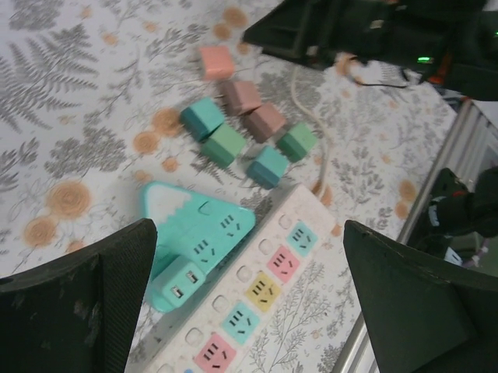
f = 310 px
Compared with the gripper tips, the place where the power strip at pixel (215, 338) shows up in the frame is lower.
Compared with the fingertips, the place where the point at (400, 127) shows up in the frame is higher.
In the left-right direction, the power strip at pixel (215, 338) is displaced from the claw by 1.3 inches to the left.
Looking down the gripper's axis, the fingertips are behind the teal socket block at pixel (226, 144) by 8.1 inches.
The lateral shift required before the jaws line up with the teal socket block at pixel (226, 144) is 1.1 inches to the left.
